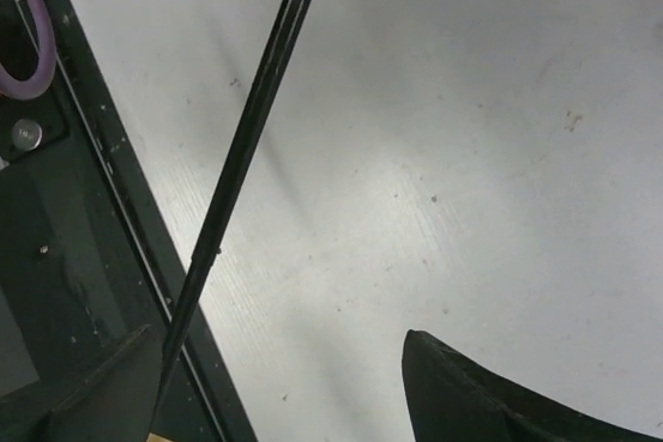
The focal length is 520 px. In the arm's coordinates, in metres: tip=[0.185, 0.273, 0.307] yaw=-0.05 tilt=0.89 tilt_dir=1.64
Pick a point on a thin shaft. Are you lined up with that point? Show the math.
Thin shaft: at (289, 19)
Going straight down, the gripper lands at: (333, 298)
Gap right in the picture ~ 0.003 m
Gap up in the picture ~ 0.088 m
Picture right, in the arm's axes = (cos(yaw), sin(yaw)) = (cos(-0.05), sin(-0.05)) = (0.999, -0.050)
Picture up, in the arm's axes = (-sin(yaw), cos(yaw)) = (0.050, 0.999)
Move = gap right * picture right + gap up * picture up = 0.003 * (0.999, -0.050) + 0.088 * (0.050, 0.999) = (0.007, 0.088) m
Target = tip + move = (0.185, 0.273) + (0.007, 0.088) = (0.192, 0.361) m
Length of the move = sqrt(0.007**2 + 0.088**2) = 0.088 m
Lined up (within 0.02 m)? 0.088 >= 0.02, so no
